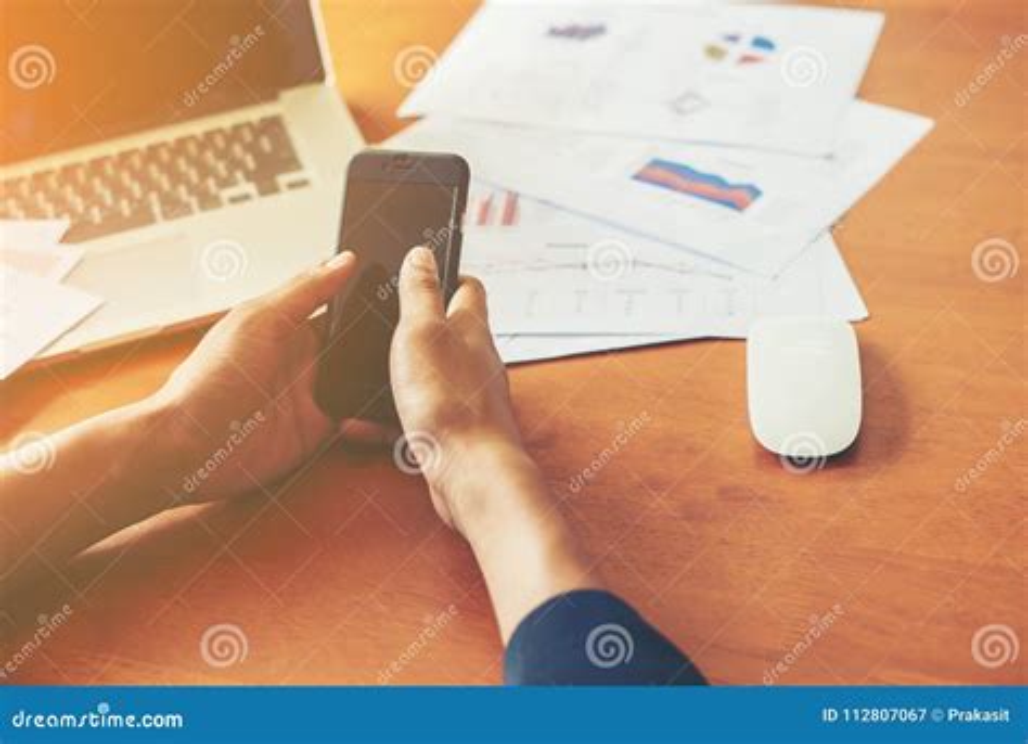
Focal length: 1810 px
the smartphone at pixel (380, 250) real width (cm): 6.3
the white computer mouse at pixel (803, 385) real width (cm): 5.5
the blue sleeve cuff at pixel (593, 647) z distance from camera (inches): 30.6
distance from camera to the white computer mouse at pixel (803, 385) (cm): 88.9
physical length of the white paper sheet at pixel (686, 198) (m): 0.279
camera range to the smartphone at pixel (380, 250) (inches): 36.6
